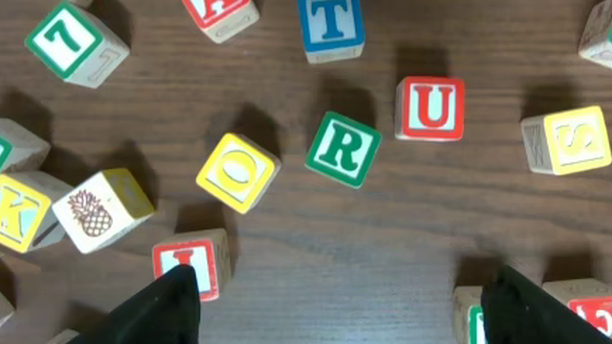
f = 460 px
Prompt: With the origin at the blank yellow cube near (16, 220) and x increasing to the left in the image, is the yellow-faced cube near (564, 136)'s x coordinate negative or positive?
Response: negative

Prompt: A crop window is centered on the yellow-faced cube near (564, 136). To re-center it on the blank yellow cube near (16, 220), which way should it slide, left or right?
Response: left

